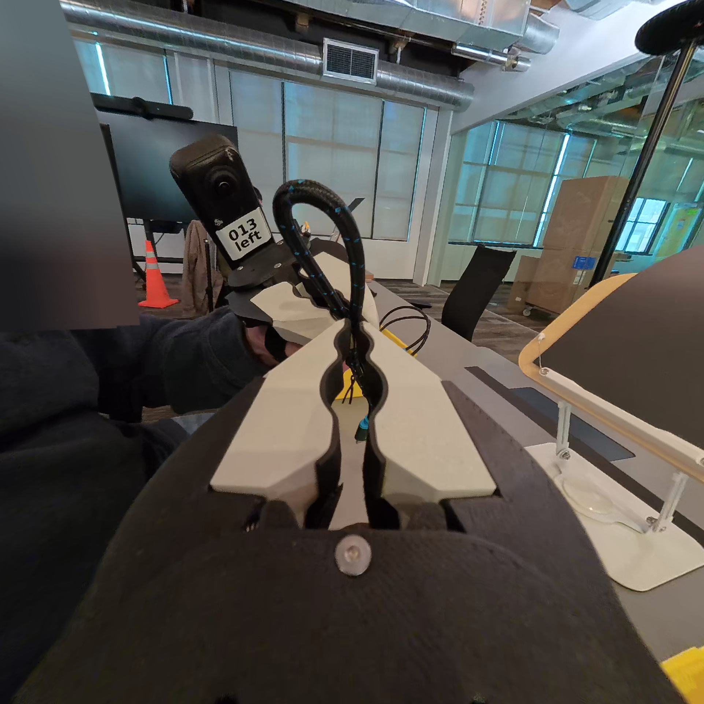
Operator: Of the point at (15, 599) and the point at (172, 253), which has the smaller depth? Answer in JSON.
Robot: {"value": "point at (15, 599)"}
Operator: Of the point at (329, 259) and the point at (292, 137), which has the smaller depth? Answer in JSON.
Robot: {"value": "point at (329, 259)"}
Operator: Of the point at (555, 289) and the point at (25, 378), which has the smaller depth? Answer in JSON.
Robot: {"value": "point at (25, 378)"}
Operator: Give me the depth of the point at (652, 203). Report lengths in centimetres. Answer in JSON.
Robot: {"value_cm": 396}
